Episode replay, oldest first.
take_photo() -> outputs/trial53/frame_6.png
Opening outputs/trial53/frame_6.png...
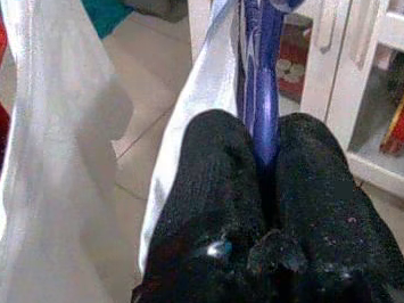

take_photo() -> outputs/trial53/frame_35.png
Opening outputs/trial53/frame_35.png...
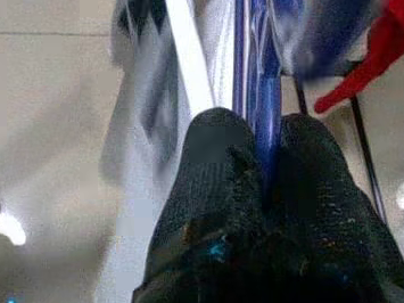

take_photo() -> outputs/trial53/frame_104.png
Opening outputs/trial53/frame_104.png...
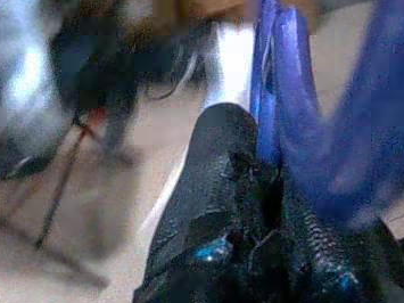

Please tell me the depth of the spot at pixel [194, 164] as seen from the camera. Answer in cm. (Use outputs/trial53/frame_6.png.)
Approximately 7.4 centimeters.
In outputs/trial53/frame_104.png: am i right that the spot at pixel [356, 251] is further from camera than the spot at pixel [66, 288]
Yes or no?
No.
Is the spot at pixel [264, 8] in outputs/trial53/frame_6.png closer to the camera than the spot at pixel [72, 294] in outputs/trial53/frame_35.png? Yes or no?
Yes.
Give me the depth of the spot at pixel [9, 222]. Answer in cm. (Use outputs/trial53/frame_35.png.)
Approximately 80.9 centimeters.
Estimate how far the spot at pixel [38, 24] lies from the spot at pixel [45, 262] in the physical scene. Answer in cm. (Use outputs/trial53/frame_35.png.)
Approximately 45.4 centimeters.
